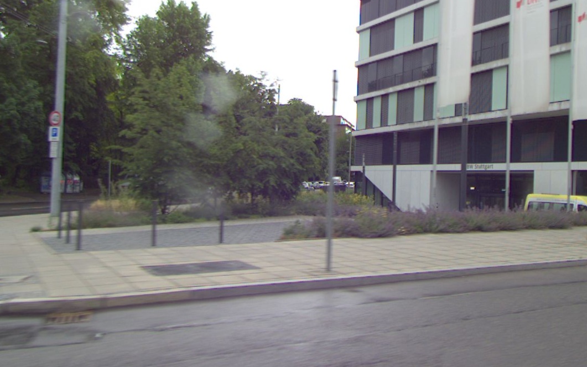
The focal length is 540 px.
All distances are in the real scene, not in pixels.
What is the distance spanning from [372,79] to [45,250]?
157 ft

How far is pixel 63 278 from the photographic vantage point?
26.3 ft

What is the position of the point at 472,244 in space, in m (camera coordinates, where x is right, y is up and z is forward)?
(4.13, -1.35, 12.68)

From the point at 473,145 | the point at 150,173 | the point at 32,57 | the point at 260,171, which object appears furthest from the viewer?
the point at 473,145

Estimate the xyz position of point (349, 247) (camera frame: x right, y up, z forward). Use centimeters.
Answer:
(121, -132, 1175)

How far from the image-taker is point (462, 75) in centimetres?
1443

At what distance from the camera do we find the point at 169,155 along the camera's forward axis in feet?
63.0

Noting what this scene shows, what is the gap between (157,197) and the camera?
1983cm

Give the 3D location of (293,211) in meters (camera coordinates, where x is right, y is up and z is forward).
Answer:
(-0.02, -1.17, 24.27)

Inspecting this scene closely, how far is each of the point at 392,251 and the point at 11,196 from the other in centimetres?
3182

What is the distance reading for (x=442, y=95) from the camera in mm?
15080

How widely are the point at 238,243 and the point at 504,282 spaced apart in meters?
5.82

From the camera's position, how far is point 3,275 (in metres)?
8.42

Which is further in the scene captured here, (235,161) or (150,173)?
(235,161)

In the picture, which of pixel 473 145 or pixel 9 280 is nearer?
pixel 9 280

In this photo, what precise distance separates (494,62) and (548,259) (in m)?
32.5

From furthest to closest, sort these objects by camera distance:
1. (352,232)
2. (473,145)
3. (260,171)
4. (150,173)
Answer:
1. (473,145)
2. (260,171)
3. (150,173)
4. (352,232)

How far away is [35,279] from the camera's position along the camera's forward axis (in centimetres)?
805

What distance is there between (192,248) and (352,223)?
4223mm

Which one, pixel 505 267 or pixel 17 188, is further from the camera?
pixel 17 188

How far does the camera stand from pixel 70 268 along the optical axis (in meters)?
8.89

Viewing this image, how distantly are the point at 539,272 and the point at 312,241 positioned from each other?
4.94m

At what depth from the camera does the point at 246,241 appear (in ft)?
42.9
